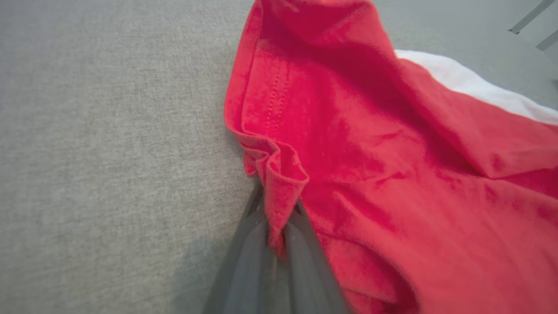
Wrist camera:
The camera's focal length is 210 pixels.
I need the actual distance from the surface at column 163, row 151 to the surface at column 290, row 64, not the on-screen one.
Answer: It's about 76 millimetres.
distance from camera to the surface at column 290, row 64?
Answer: I'd say 111 millimetres.
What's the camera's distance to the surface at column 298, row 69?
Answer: Its depth is about 111 millimetres.
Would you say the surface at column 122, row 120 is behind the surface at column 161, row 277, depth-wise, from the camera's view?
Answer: yes
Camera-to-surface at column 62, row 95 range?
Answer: Around 94 millimetres.
